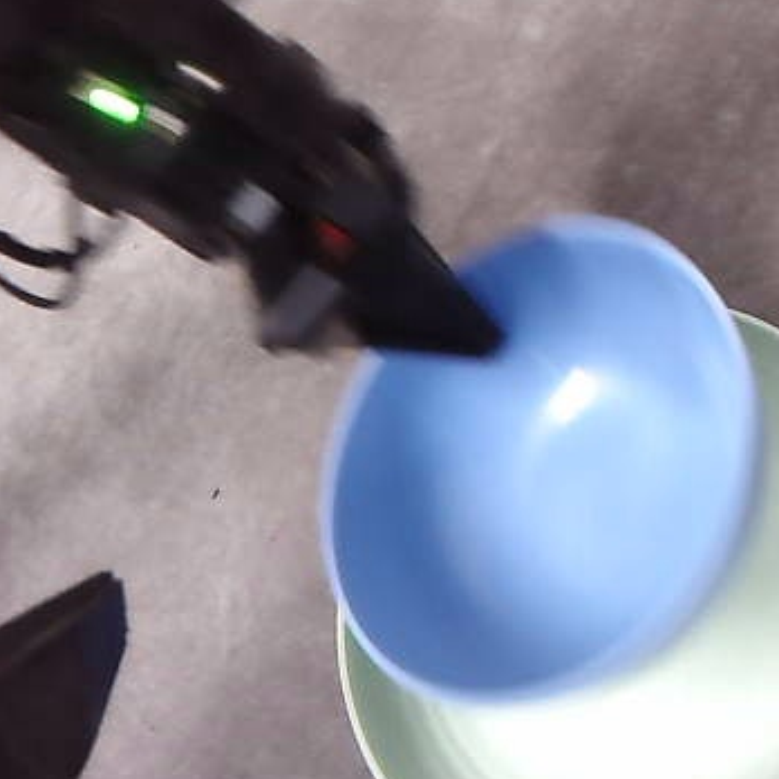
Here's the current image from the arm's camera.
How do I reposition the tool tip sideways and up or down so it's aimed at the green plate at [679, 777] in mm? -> Move the gripper 56 mm right and 162 mm down.
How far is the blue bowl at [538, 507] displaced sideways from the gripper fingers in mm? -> Something like 14 mm right.
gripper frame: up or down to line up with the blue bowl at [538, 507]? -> In the tool frame, pointing straight at the blue bowl at [538, 507] requires the gripper to move down.
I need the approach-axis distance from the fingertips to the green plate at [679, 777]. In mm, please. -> Around 140 mm to go.
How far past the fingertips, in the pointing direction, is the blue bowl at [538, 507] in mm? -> 185 mm forward.
